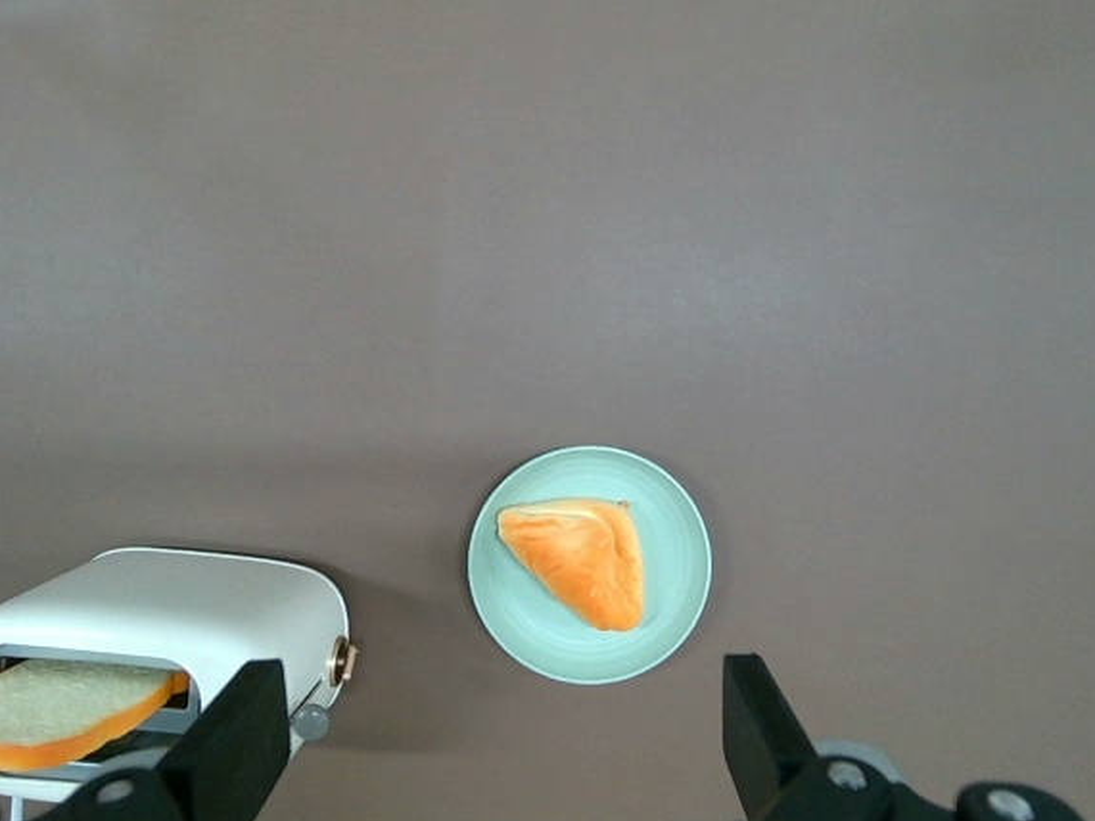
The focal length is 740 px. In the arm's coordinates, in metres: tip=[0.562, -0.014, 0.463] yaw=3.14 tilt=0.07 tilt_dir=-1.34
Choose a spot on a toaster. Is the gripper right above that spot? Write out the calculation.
Toaster: at (148, 616)
Going straight down, the gripper lands at: (560, 430)
Offset right in the picture ≈ -0.275 m
Offset up in the picture ≈ -0.106 m
Picture right, in the arm's axes = (cos(yaw), sin(yaw)) = (cos(3.14), sin(3.14)) = (-1.000, 0.002)
Picture up, in the arm's axes = (-sin(yaw), cos(yaw)) = (-0.002, -1.000)
Move = offset right · picture right + offset up · picture up = -0.275 · (-1.000, 0.002) + (-0.106) · (-0.002, -1.000) = (0.275, 0.105) m
Goal = tip + move = (0.562, -0.014) + (0.275, 0.105) = (0.837, 0.091) m
Length of the move = √(0.275² + 0.105²) = 0.294 m
Lined up (within 0.02 m)? 0.294 ≥ 0.02, so no
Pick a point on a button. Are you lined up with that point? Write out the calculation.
Button: at (311, 724)
Going straight down, the gripper lands at: (560, 430)
Offset right in the picture ≈ -0.168 m
Offset up in the picture ≈ -0.181 m
Picture right, in the arm's axes = (cos(yaw), sin(yaw)) = (cos(3.14), sin(3.14)) = (-1.000, 0.002)
Picture up, in the arm's axes = (-sin(yaw), cos(yaw)) = (-0.002, -1.000)
Move = offset right · picture right + offset up · picture up = -0.168 · (-1.000, 0.002) + (-0.181) · (-0.002, -1.000) = (0.168, 0.181) m
Goal = tip + move = (0.562, -0.014) + (0.168, 0.181) = (0.730, 0.167) m
Length of the move = √(0.168² + 0.181²) = 0.247 m
Lined up (within 0.02 m)? 0.247 ≥ 0.02, so no
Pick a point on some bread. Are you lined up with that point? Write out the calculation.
Bread: at (54, 706)
Going straight down, the gripper lands at: (560, 430)
Offset right in the picture ≈ -0.303 m
Offset up in the picture ≈ -0.142 m
Picture right, in the arm's axes = (cos(yaw), sin(yaw)) = (cos(3.14), sin(3.14)) = (-1.000, 0.002)
Picture up, in the arm's axes = (-sin(yaw), cos(yaw)) = (-0.002, -1.000)
Move = offset right · picture right + offset up · picture up = -0.303 · (-1.000, 0.002) + (-0.142) · (-0.002, -1.000) = (0.303, 0.141) m
Goal = tip + move = (0.562, -0.014) + (0.303, 0.141) = (0.865, 0.127) m
Length of the move = √(0.303² + 0.141²) = 0.334 m
Lined up (within 0.02 m)? 0.334 ≥ 0.02, so no
